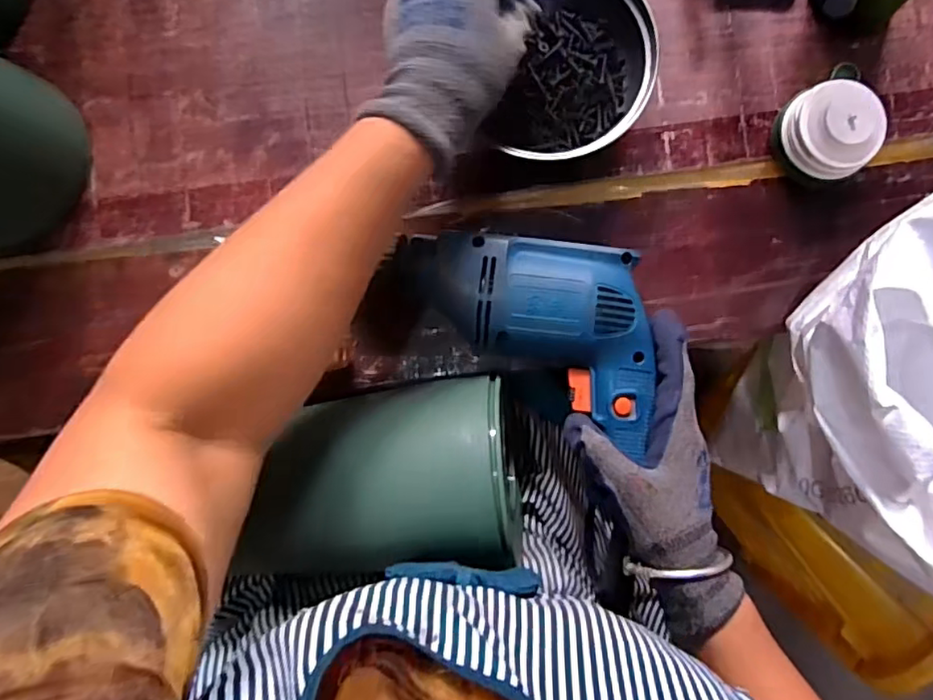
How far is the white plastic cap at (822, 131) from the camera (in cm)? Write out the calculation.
Opposite edges: (784, 167), (876, 94)
Physical span ≈ 8.8 cm
Apparent span = √((876 - 784)² + (167 - 94)²) = 117 px
Focal length ≈ 590 px
Distance from the camera = focal length · physical span / apparent span = 590 · 8.8 / 117 = 44.4 cm
